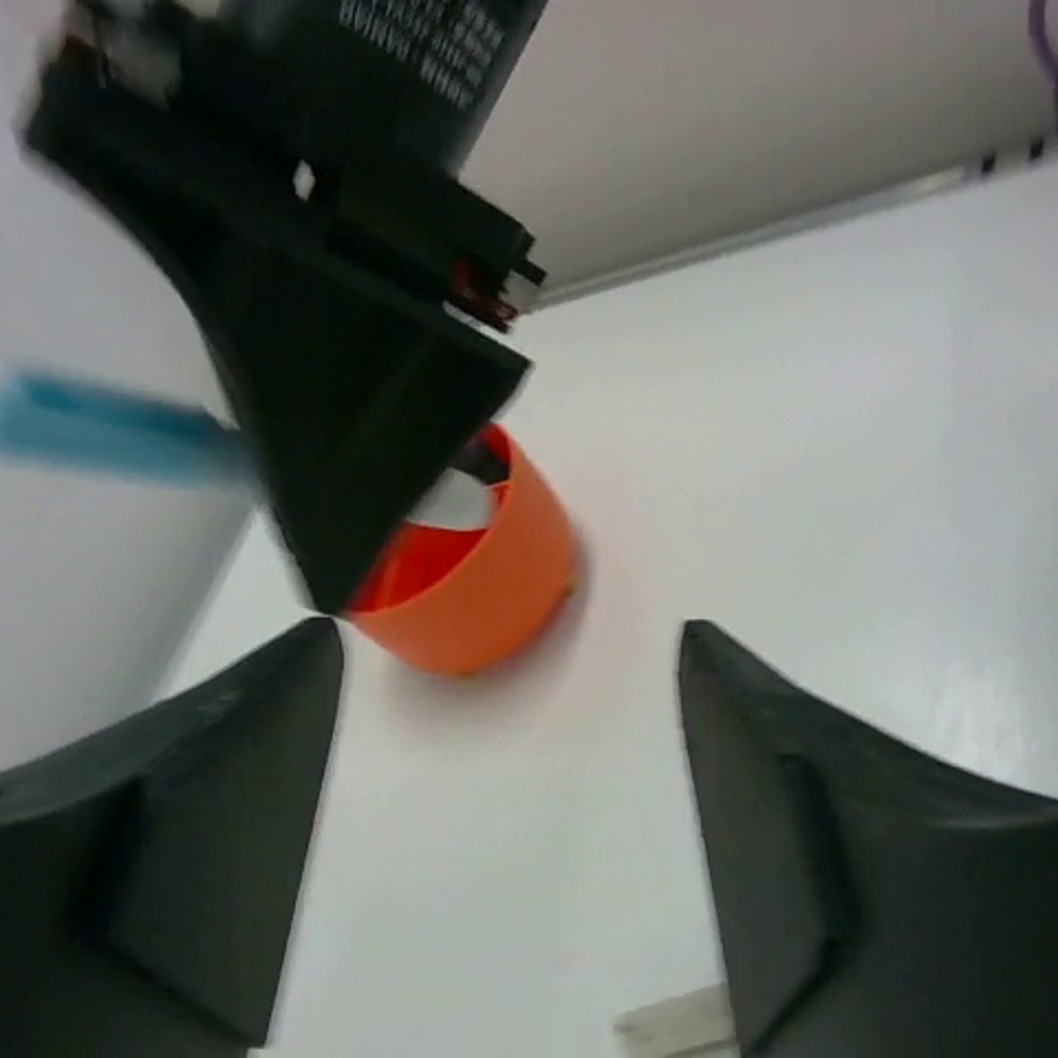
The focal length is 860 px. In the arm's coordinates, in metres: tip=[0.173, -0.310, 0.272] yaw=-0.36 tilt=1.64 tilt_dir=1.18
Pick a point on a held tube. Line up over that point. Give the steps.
Held tube: at (93, 424)
Where the gripper would land: (857, 1018)
Gap right in the image ≈ -0.069 m
Gap up in the image ≈ 0.045 m
Image right, in the arm's axes = (cos(yaw), sin(yaw)) = (cos(-0.36), sin(-0.36)) = (0.936, -0.352)
Image up, in the arm's axes = (-sin(yaw), cos(yaw)) = (0.352, 0.936)
Move = gap right · image right + gap up · image up = -0.069 · (0.936, -0.352) + 0.045 · (0.352, 0.936) = (-0.049, 0.066) m
New position = tip + move = (0.173, -0.310) + (-0.049, 0.066) = (0.124, -0.244) m
Distance to move = √((-0.049)² + 0.066²) = 0.082 m
Lined up to begin with (within 0.02 m)? 0.082 ≥ 0.02, so no
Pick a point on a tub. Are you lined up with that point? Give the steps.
Tub: at (479, 574)
Where the gripper would land: (857, 1018)
Gap right in the image ≈ -0.130 m
Gap up in the image ≈ 0.215 m
Image right, in the arm's axes = (cos(yaw), sin(yaw)) = (cos(-0.36), sin(-0.36)) = (0.936, -0.352)
Image up, in the arm's axes = (-sin(yaw), cos(yaw)) = (0.352, 0.936)
Move = gap right · image right + gap up · image up = -0.130 · (0.936, -0.352) + 0.215 · (0.352, 0.936) = (-0.046, 0.247) m
New position = tip + move = (0.173, -0.310) + (-0.046, 0.247) = (0.127, -0.063) m
Distance to move = √((-0.046)² + 0.247²) = 0.251 m
Lined up (within 0.02 m)? 0.251 ≥ 0.02, so no
